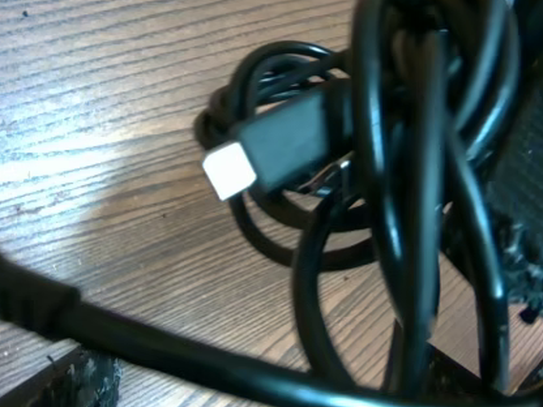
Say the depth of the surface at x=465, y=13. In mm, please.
approximately 83 mm
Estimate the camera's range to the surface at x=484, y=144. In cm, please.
approximately 7.6 cm
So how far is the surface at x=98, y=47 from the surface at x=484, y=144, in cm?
approximately 24.1 cm
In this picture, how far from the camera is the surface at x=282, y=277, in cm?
approximately 30.7 cm
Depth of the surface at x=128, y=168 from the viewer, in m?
approximately 0.255 m
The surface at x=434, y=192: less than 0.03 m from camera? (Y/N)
N
